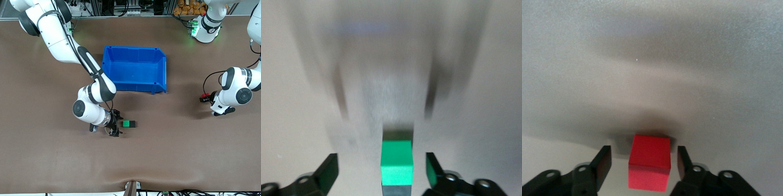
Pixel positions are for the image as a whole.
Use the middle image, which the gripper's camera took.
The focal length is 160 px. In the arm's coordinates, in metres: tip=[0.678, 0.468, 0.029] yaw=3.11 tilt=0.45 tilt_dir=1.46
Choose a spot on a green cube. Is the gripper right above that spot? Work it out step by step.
Green cube: at (397, 162)
Where the gripper would land: (384, 131)
Gap right in the picture ≈ 0.016 m
Gap up in the picture ≈ -0.010 m
Picture right, in the arm's axes = (cos(yaw), sin(yaw)) = (cos(3.11), sin(3.11)) = (-1.000, 0.032)
Picture up, in the arm's axes = (-sin(yaw), cos(yaw)) = (-0.032, -1.000)
Move = gap right · picture right + gap up · picture up = 0.016 · (-1.000, 0.032) + (-0.010) · (-0.032, -1.000) = (-0.016, 0.011) m
New position = tip + move = (0.678, 0.468) + (-0.016, 0.011) = (0.662, 0.479) m
Length of the move = √((-0.016)² + 0.011²) = 0.019 m
Lined up (within 0.02 m)? 0.019 < 0.02, so yes
